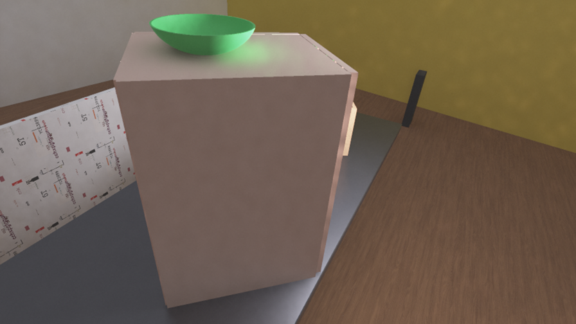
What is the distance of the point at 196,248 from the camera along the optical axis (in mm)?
541

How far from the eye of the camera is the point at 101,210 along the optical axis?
0.80m

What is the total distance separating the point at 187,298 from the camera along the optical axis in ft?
1.98

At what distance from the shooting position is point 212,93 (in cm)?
40.4

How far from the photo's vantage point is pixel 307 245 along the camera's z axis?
24.35 inches

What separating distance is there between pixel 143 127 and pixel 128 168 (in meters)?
1.04

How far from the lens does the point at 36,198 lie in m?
1.03

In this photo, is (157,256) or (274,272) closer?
(157,256)

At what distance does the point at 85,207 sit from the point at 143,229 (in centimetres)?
60.5

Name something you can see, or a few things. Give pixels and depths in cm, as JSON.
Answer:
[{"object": "bowl", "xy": [204, 28], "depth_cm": 53.8}]

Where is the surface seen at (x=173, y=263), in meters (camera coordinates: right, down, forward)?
(-0.191, 0.170, 0.546)

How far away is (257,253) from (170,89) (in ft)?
1.10

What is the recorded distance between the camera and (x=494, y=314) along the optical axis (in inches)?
56.76

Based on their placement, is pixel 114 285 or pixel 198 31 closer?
pixel 198 31

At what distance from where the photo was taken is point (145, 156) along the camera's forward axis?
0.42 m

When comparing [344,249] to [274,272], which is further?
[344,249]

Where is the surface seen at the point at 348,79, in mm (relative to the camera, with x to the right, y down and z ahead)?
(82, -113, 448)

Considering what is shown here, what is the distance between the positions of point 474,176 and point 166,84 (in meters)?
2.47
